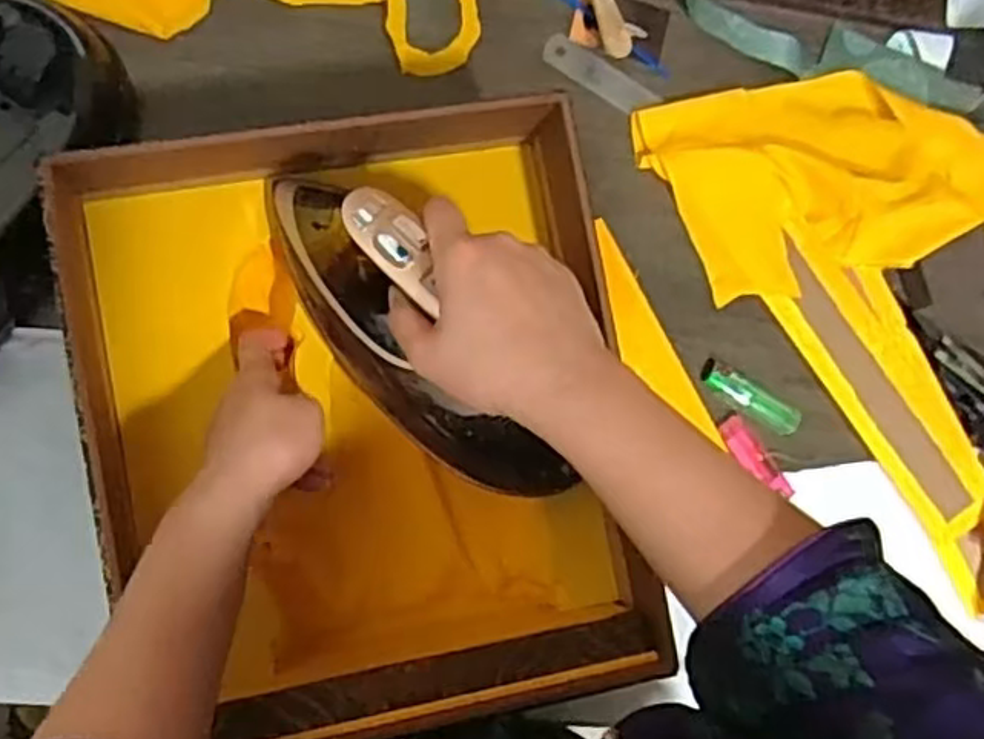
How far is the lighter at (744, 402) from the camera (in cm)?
72.3
